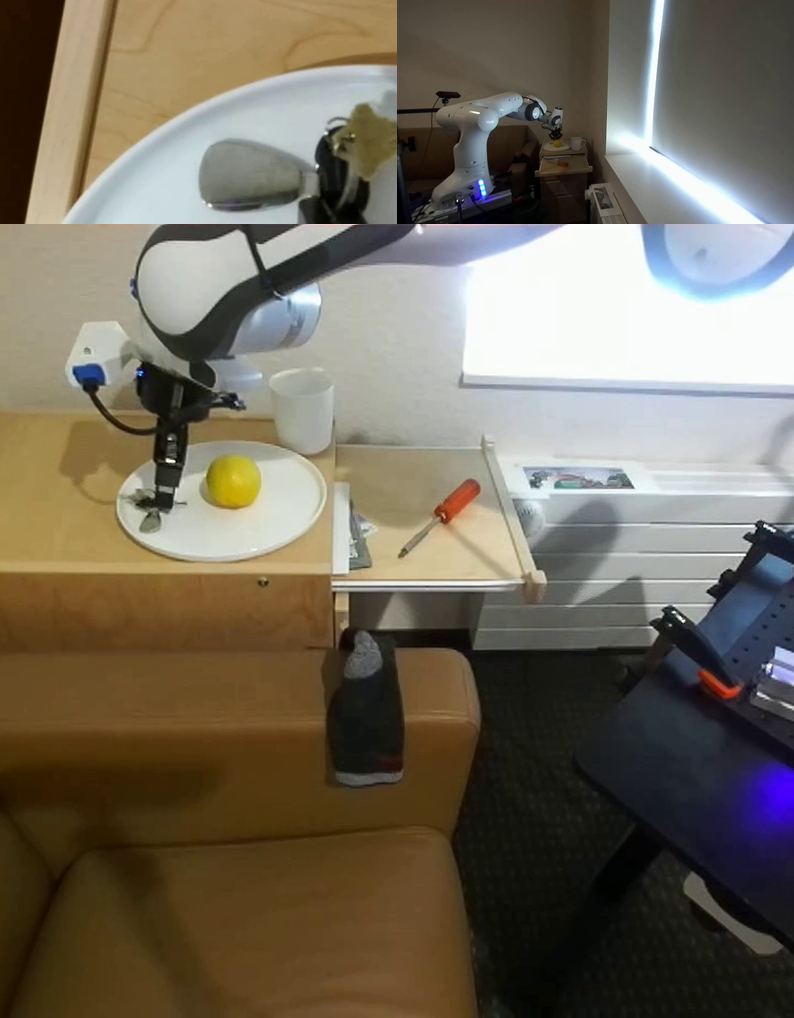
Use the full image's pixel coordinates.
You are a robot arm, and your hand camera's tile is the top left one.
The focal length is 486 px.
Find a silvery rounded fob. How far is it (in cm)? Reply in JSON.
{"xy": [249, 176], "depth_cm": 17.8}
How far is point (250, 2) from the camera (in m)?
0.188
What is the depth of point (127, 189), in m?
0.177
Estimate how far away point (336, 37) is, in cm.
18.6
